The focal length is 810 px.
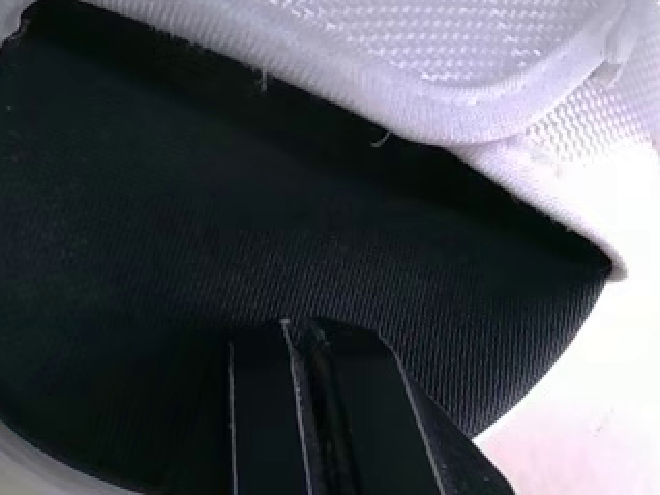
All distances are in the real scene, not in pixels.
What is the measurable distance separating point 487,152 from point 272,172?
0.093ft

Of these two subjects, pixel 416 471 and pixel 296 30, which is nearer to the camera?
pixel 416 471

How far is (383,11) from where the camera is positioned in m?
0.10

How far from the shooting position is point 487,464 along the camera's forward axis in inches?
2.82

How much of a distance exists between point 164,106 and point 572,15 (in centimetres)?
5.5

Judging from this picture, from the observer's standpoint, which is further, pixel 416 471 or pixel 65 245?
pixel 65 245

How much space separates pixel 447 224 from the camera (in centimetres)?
11.0

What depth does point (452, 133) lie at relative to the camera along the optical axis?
0.10 metres

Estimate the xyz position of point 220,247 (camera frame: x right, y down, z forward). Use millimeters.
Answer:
(-14, 0, 100)

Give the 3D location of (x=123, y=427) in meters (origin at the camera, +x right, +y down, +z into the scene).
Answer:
(-0.024, 0.021, 0.092)

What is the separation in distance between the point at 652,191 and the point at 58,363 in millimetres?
89

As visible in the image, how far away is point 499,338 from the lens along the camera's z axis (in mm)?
113

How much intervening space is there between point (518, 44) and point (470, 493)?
6.2cm

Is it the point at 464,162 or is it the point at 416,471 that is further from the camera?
the point at 464,162

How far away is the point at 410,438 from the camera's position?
70 millimetres

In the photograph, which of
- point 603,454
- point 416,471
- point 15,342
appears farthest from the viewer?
point 603,454

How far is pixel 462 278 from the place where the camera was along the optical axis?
110mm

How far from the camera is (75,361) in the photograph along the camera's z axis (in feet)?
0.30

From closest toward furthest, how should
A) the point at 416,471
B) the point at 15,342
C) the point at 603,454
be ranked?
the point at 416,471, the point at 15,342, the point at 603,454

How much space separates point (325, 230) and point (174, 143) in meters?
0.02

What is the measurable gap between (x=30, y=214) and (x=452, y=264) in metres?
0.06

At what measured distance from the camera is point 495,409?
0.11 meters

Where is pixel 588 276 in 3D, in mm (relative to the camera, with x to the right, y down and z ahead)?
(37, 4, 123)
